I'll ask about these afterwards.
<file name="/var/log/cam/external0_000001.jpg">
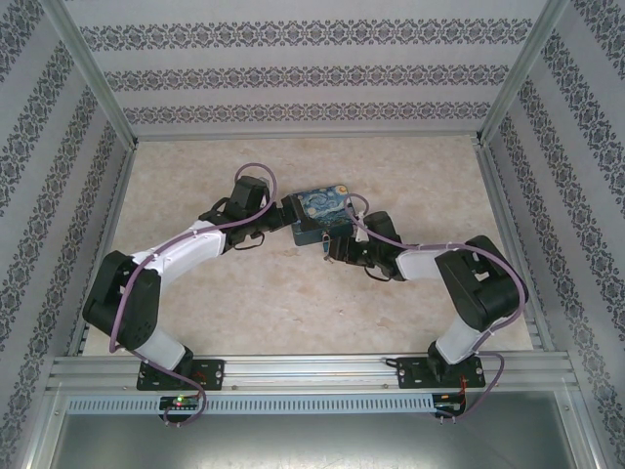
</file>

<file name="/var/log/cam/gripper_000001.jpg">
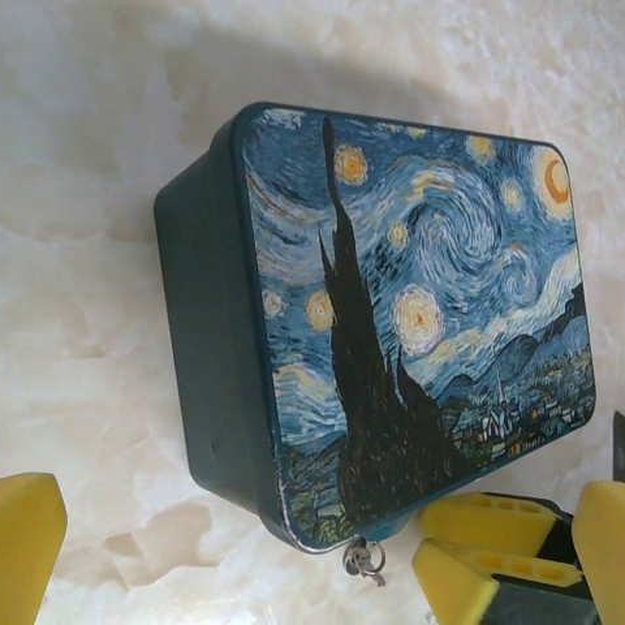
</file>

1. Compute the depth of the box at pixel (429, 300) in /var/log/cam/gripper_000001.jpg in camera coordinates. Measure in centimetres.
about 17.5 cm
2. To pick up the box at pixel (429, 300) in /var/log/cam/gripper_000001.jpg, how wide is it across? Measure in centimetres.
about 12.9 cm
